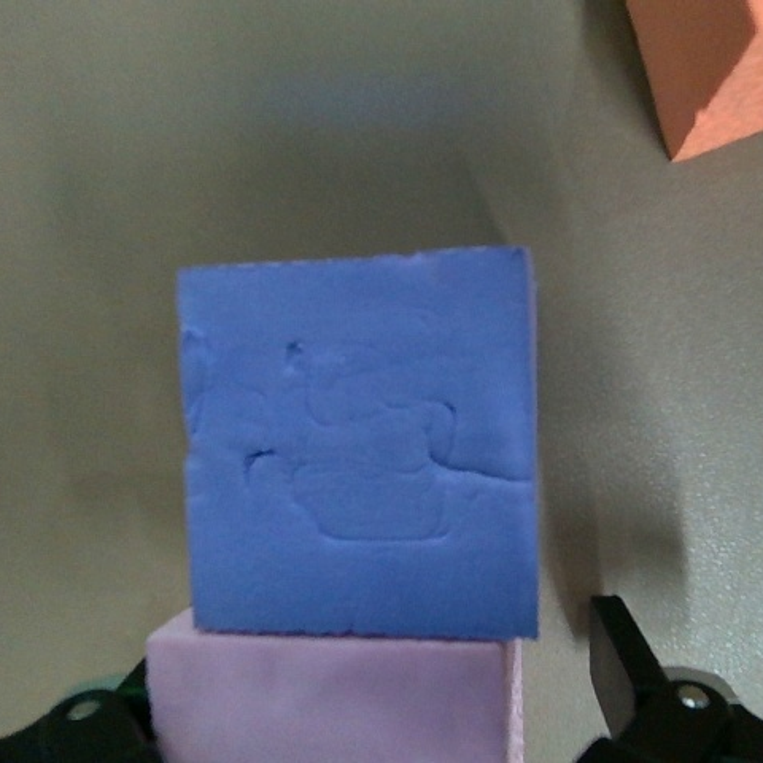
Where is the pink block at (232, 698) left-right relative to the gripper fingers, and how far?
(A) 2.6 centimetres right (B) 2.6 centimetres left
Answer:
(B) 2.6 centimetres left
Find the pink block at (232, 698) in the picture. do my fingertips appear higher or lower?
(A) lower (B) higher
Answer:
(B) higher
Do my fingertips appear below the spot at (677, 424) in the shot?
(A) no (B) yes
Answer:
(B) yes
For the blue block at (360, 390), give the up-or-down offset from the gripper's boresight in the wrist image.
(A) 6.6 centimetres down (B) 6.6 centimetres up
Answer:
(B) 6.6 centimetres up
